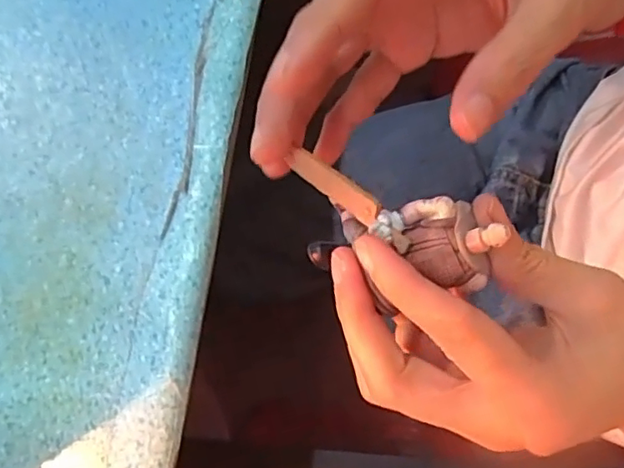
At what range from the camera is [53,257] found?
0.27 meters

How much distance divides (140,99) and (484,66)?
17.5 cm

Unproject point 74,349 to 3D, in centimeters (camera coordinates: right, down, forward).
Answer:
(-10.4, 5.1, 25.5)

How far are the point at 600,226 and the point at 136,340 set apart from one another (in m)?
0.31

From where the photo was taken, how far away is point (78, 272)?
0.868 feet

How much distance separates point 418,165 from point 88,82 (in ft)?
0.83

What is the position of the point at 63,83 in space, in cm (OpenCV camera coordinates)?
(-12.1, -7.3, 28.9)

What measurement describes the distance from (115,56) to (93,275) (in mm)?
109

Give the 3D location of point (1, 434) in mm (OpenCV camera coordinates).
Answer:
(-132, 85, 245)

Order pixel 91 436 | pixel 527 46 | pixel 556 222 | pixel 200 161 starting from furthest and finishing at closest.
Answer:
pixel 556 222 → pixel 200 161 → pixel 91 436 → pixel 527 46

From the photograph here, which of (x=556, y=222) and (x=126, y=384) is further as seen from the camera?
(x=556, y=222)

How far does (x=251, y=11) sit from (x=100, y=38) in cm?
7.5

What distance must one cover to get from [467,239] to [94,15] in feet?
0.74

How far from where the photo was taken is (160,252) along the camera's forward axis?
0.870 ft

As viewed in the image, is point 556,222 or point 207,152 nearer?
point 207,152

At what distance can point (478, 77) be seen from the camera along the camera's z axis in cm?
17.3

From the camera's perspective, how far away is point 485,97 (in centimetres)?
17.2

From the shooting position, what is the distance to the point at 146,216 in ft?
0.88

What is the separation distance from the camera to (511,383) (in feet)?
0.54

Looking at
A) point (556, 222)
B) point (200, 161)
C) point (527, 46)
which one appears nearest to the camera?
point (527, 46)

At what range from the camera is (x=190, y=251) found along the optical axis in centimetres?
26.5

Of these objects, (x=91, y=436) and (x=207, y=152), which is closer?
(x=91, y=436)

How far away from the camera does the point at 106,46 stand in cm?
29.3
